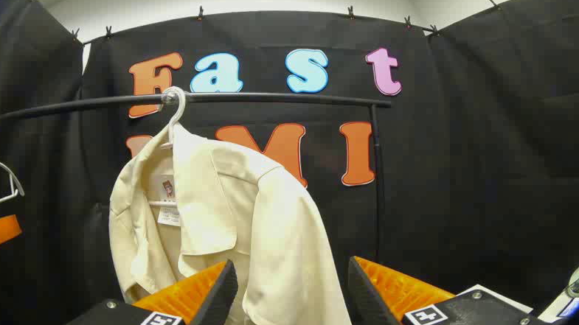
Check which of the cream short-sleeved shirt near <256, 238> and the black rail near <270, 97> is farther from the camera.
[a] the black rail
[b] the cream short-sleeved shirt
a

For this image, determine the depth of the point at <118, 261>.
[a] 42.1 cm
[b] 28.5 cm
b

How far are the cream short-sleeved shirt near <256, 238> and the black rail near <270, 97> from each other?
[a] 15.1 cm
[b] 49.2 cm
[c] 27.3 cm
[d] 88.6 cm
c

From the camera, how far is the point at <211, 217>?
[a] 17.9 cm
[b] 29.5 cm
b

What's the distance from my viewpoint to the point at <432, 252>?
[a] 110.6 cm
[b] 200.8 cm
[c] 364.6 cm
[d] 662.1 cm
a

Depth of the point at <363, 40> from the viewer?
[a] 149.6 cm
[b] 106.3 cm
b

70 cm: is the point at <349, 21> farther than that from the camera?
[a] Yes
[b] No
a

